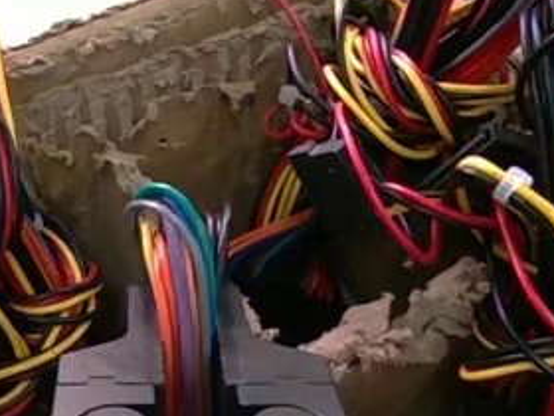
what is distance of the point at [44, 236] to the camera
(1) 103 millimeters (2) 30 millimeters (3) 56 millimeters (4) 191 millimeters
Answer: 4
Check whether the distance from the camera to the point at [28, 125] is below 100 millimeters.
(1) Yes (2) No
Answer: 2
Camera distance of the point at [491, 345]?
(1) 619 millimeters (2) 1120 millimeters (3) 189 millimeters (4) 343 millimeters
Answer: 3
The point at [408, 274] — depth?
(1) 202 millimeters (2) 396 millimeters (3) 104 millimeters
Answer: 1
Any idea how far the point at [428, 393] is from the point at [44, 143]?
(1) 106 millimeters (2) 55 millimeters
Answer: 1
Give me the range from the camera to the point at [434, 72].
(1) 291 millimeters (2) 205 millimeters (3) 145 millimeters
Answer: 2
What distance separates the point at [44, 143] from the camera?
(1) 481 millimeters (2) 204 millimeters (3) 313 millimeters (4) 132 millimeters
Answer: 2
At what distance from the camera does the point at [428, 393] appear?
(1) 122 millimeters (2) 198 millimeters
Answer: 2
